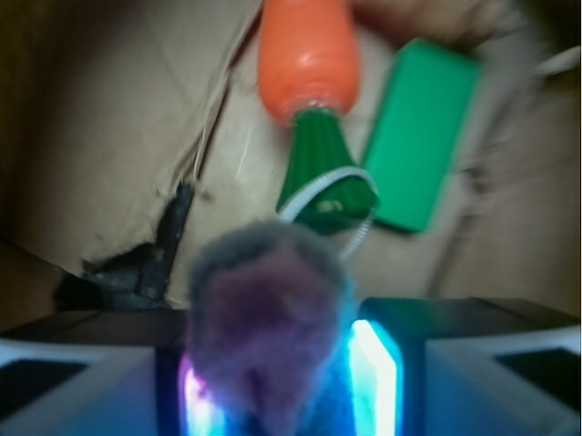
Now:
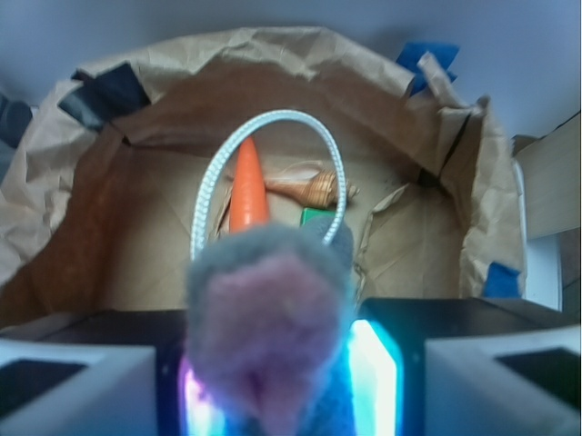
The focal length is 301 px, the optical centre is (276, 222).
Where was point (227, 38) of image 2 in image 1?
out of view
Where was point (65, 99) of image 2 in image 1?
out of view
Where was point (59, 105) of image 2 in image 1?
out of view
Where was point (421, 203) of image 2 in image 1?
out of view
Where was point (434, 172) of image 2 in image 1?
out of view
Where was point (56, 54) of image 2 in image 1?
out of view
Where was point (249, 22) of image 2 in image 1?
out of view
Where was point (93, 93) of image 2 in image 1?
out of view
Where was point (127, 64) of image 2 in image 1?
out of view
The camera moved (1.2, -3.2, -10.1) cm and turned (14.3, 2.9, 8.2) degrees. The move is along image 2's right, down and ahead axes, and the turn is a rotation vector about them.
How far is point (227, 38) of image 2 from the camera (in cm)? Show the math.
In image 1: out of view, so can't triangulate
Depth by eye: about 15.8 cm
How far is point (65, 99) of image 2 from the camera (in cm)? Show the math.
In image 1: out of view, so can't triangulate
Depth by eye: about 14.2 cm
